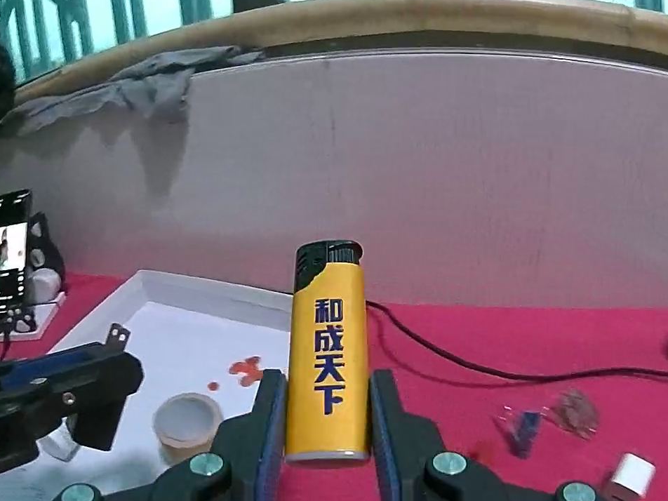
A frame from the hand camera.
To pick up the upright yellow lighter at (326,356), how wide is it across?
I'd say 2.3cm.

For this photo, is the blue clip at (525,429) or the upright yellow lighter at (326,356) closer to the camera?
Closer: the upright yellow lighter

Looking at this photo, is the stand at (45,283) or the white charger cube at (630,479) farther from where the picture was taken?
The farther one is the stand.

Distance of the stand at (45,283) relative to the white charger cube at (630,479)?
Around 62.9cm.

